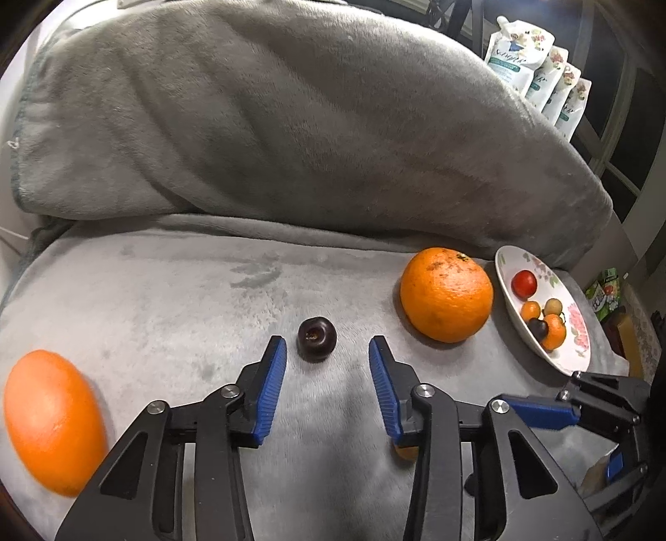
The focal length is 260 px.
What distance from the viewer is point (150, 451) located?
1.80 inches

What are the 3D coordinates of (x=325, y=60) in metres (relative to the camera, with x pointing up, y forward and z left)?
(0.127, 0.111, 0.001)

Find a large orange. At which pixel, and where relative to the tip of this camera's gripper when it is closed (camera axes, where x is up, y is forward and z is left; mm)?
(446, 294), offset (24, 18, -75)

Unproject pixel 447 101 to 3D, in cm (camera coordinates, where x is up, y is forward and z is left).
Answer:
(12.0, 13.1, -8.2)

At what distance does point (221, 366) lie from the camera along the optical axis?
0.129 metres

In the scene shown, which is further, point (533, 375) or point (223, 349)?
point (533, 375)

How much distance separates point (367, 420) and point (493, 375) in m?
0.118

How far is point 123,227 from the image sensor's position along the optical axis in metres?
0.170

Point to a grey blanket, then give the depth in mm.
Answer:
[291,125], 142 mm

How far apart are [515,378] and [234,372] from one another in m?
0.223

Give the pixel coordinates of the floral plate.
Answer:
(579, 333)

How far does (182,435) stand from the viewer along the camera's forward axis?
0.204ft

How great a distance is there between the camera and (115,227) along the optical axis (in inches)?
6.57

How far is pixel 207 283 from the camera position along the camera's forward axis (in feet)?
0.532

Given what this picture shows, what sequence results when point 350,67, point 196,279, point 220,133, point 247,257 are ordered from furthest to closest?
point 247,257 > point 196,279 > point 220,133 > point 350,67

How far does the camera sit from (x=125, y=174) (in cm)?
14.3

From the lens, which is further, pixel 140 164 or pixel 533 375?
pixel 533 375

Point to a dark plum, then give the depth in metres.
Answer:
(316, 338), 0.139 metres

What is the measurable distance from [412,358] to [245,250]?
0.147 metres

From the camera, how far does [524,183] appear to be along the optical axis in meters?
0.190

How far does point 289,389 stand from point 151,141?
7.64 inches
